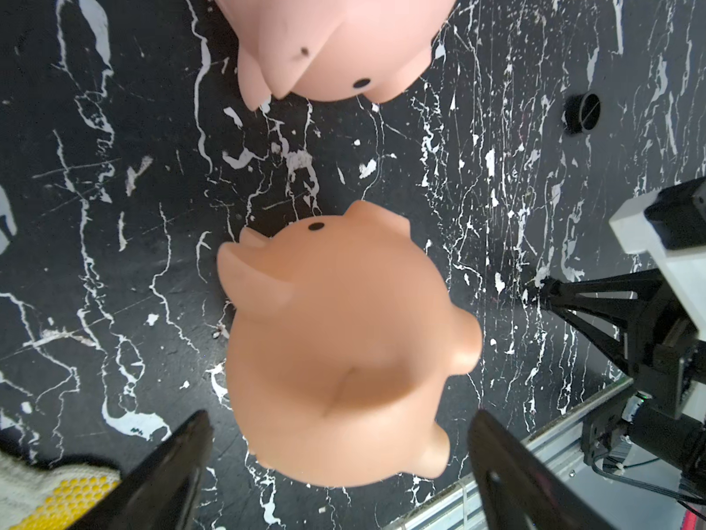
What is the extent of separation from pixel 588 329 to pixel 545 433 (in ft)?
0.532

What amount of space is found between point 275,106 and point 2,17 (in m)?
0.111

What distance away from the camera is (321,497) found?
0.234m

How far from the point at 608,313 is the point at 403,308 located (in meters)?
0.242

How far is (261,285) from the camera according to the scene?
10.1 cm

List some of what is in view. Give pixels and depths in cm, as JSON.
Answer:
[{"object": "loose black plug", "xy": [583, 111], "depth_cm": 27.2}]

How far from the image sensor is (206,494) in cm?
19.2

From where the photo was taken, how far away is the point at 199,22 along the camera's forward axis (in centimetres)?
14.1

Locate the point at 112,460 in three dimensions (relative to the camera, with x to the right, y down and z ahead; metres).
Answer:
(-0.136, 0.103, 0.163)

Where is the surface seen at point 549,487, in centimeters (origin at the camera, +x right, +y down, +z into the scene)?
(4.3, 4.6, 6.8)

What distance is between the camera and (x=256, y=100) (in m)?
0.137

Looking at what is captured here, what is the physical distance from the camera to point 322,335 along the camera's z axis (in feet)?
0.338

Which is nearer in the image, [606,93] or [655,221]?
[655,221]

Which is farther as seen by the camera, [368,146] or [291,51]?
[368,146]

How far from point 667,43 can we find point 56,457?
23.41 inches

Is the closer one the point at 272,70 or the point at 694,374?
the point at 272,70

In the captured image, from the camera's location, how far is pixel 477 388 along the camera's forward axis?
0.291 meters

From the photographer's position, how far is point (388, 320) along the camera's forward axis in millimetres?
106
